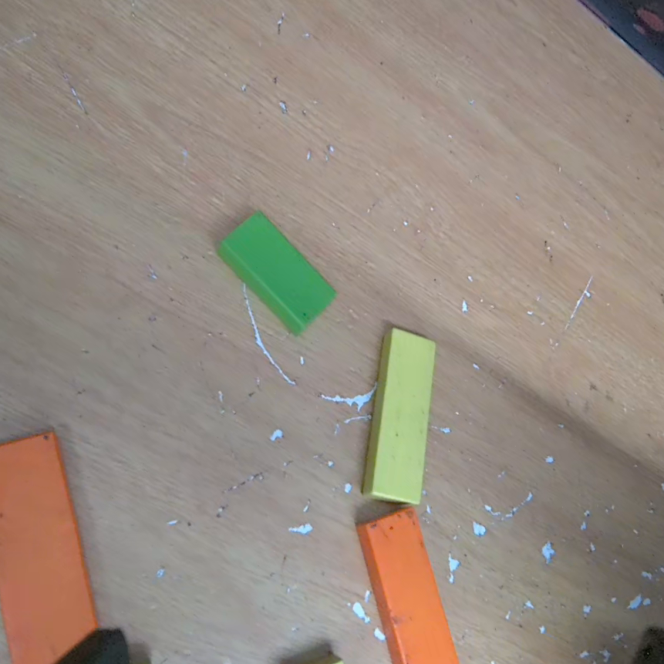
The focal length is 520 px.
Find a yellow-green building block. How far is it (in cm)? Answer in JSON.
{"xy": [408, 354], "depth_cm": 29.3}
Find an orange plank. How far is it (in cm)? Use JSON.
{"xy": [48, 611], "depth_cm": 19.8}
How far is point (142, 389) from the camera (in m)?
0.245
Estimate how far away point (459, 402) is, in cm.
31.4
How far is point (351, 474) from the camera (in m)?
0.276
